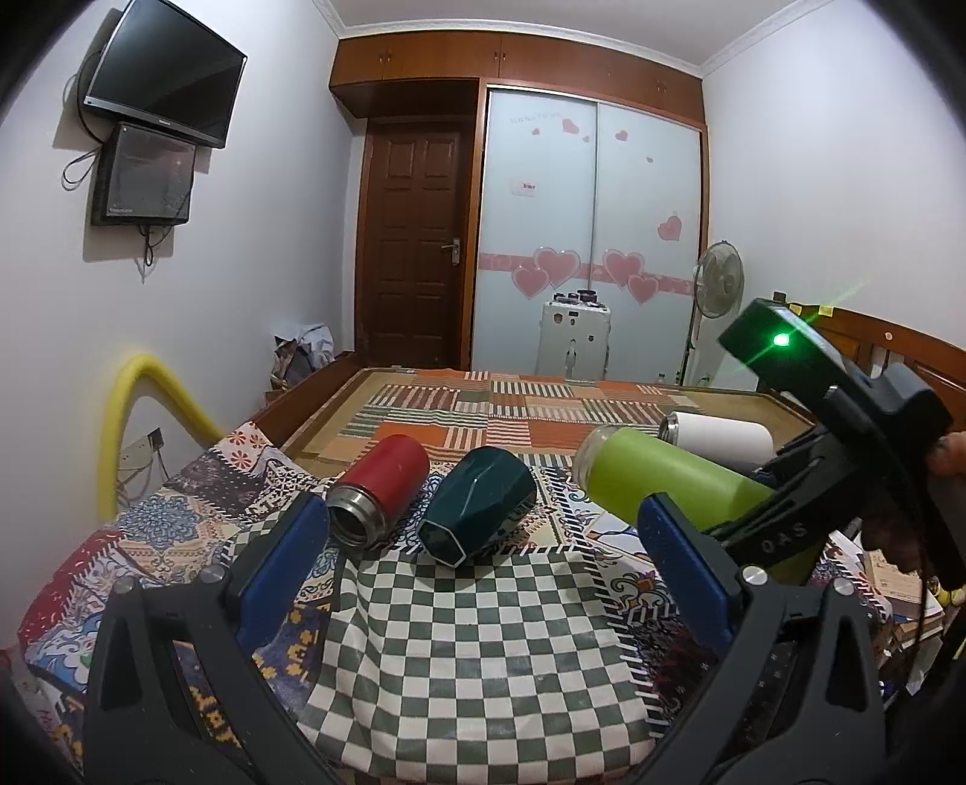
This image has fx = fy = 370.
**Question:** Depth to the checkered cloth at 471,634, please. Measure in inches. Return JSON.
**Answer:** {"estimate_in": 7.8}

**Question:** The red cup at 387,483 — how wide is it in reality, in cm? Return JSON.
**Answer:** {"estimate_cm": 5.8}

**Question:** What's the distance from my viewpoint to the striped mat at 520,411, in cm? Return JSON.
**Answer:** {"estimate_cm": 110.1}

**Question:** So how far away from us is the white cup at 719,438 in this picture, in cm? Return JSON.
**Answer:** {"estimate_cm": 33.7}

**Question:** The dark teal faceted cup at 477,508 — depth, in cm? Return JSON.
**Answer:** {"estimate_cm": 25.2}

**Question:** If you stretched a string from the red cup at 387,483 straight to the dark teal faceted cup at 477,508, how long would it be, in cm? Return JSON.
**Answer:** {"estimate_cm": 7.9}

